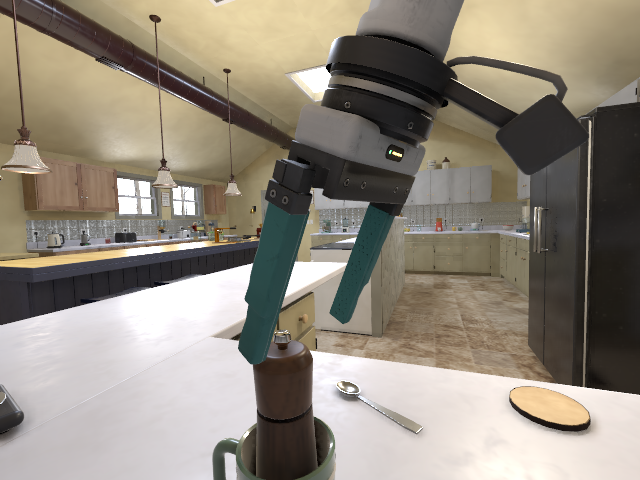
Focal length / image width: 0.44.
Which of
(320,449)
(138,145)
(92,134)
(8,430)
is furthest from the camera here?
(138,145)

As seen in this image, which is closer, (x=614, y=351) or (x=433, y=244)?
(x=614, y=351)

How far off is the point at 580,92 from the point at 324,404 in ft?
14.939

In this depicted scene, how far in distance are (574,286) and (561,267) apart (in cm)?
20.8

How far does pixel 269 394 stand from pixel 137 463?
0.258m

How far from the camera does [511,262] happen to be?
193.31 inches

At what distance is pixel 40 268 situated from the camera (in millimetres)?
2135

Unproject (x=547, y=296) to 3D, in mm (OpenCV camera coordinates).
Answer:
(1663, 413, 2172)

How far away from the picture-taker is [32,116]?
403.6 centimetres

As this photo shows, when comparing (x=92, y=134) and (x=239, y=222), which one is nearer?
(x=92, y=134)

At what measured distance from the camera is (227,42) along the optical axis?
4107 mm

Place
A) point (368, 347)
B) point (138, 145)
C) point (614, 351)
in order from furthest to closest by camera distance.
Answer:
point (138, 145)
point (368, 347)
point (614, 351)

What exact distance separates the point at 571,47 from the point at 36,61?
5.738 metres

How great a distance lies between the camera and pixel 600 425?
0.383 meters

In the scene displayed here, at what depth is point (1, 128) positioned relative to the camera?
396.5 cm

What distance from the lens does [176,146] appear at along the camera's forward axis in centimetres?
611.1

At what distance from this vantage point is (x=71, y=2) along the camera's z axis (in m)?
3.171

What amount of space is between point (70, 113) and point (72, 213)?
1630 mm

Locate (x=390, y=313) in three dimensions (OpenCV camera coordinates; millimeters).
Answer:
(851, 887, 3588)

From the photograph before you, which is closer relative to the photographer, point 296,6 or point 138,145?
point 296,6

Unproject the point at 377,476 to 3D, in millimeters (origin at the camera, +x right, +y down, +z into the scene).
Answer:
(61, 252, 317)

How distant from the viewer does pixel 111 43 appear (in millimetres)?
3324

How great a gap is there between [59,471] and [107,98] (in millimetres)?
5457
